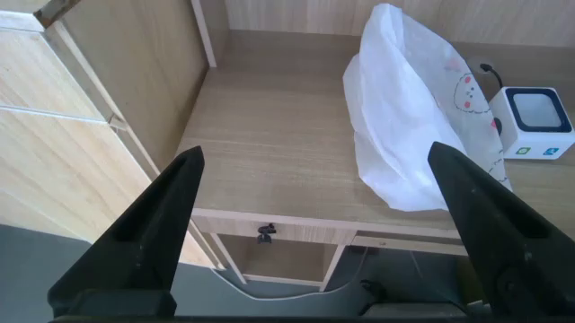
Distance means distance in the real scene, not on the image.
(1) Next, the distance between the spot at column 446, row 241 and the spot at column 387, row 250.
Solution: 63.0 cm.
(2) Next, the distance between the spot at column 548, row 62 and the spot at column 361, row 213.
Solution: 57.4 cm.
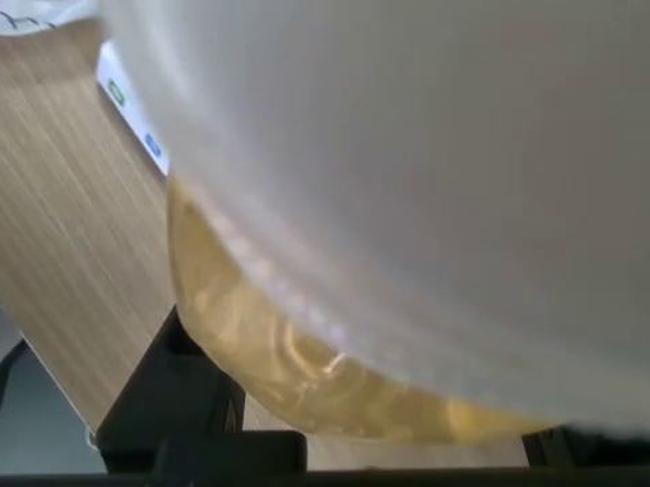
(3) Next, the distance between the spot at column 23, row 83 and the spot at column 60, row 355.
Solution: 19.1 cm.
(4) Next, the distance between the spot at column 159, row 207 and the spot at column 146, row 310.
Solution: 7.9 cm.
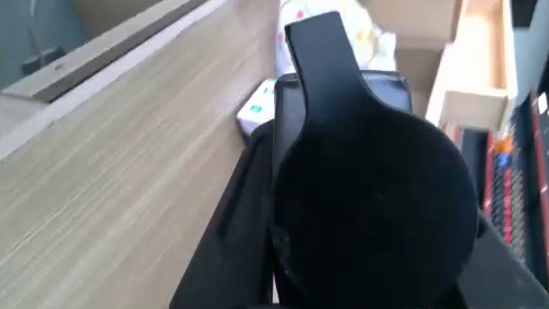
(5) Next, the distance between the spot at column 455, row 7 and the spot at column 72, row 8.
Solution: 99.8 cm.
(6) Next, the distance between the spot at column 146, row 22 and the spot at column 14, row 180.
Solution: 26.5 cm.
